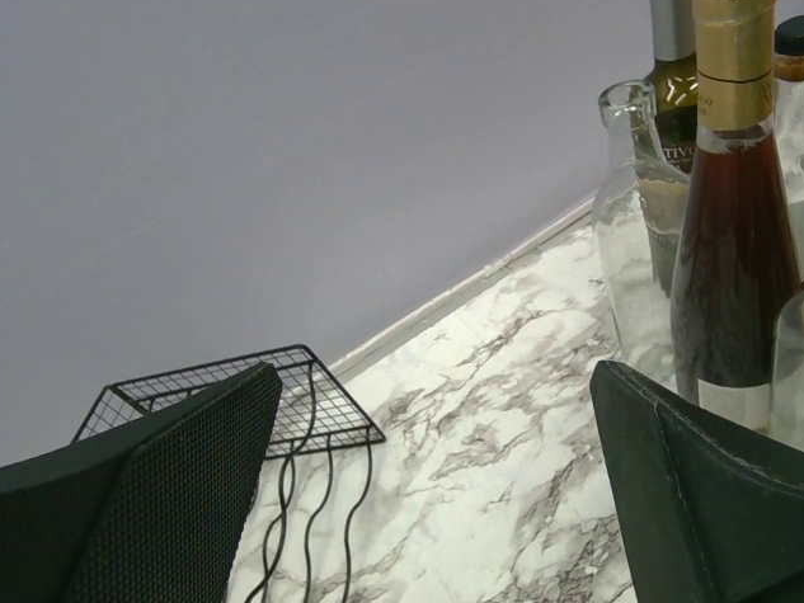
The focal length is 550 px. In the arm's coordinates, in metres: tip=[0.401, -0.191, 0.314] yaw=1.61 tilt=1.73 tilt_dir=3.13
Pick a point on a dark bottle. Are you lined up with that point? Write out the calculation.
Dark bottle: at (675, 76)
Going straight down, the gripper lands: below the image
Offset right in the image: about 0.147 m
Offset up in the image: about 0.296 m
Image right, in the arm's axes = (cos(yaw), sin(yaw)) = (cos(1.61), sin(1.61)) = (-0.039, 0.999)
Image up, in the arm's axes = (-sin(yaw), cos(yaw)) = (-0.999, -0.039)
Move = offset right * image right + offset up * image up = 0.147 * (-0.039, 0.999) + 0.296 * (-0.999, -0.039) = (-0.301, 0.135) m
Target = tip + move = (0.401, -0.191) + (-0.301, 0.135) = (0.100, -0.056) m
Length of the move = sqrt((-0.301)^2 + 0.135^2) = 0.330 m
Lined up (within 0.02 m)? 0.330 >= 0.02, so no
